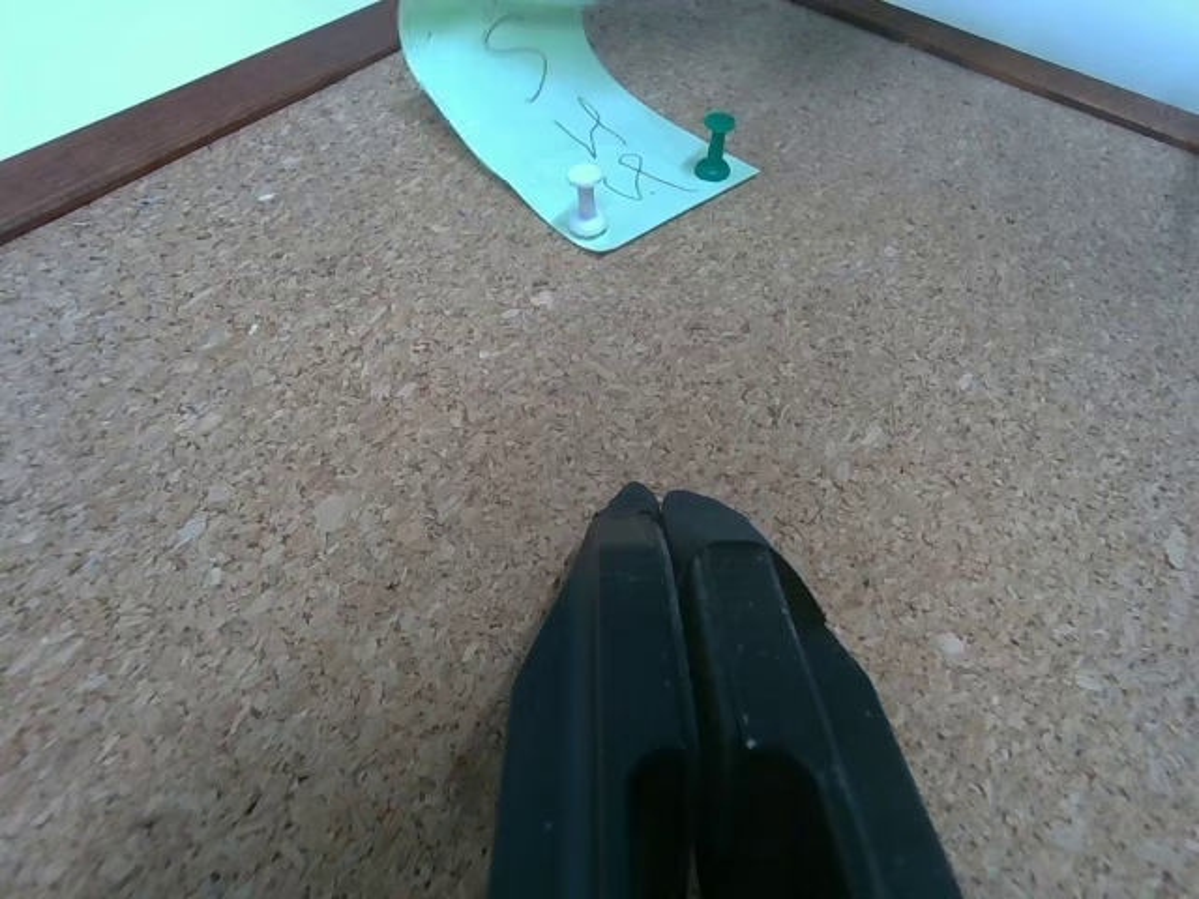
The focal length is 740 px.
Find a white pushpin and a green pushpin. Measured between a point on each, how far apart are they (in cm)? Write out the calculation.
White pushpin: at (587, 195), depth ≈ 13.9 cm
Green pushpin: at (716, 145), depth ≈ 15.6 cm
Gap across the image ≈ 3.2 cm
Depth gap = 15.6 − 13.9 = 1.7 cm
Total distance = √(gap across the image² + depth gap²) = √(3.2² + 1.7²) = 3.6 cm
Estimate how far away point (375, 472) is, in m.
0.107
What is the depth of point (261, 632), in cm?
9.2
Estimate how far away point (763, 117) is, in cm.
17.9
